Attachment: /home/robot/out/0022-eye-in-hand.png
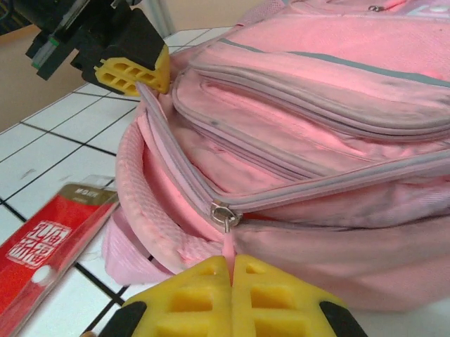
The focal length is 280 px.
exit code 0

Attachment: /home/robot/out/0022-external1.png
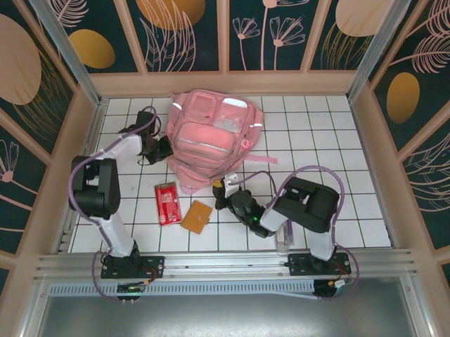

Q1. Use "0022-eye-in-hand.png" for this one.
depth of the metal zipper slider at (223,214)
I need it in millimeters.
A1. 119

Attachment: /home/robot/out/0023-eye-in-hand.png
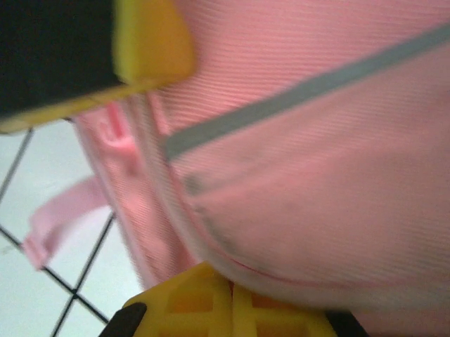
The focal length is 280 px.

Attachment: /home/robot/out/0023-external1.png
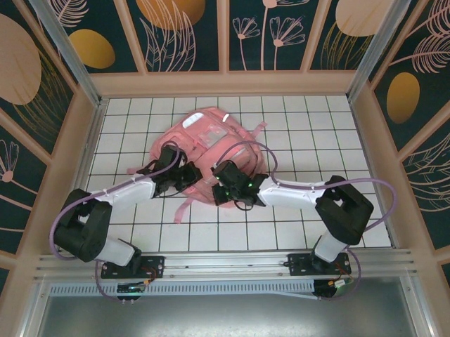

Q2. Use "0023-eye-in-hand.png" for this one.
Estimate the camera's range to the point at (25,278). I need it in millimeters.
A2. 197

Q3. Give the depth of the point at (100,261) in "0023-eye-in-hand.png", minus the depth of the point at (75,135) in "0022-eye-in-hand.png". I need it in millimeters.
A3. -178

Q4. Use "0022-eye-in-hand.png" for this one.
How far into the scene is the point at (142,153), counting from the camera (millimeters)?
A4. 175

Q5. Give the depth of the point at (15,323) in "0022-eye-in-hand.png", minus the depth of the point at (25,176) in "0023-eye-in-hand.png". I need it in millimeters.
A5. -44

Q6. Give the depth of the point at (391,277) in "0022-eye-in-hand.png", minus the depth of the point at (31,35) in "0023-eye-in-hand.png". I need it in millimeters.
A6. 63

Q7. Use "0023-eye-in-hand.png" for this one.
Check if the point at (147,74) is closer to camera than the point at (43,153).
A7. Yep

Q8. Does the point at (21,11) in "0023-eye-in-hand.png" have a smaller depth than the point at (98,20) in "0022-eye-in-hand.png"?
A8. Yep

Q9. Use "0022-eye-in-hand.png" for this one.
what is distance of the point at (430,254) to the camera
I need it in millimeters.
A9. 120

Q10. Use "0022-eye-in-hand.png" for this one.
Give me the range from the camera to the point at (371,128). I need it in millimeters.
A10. 127

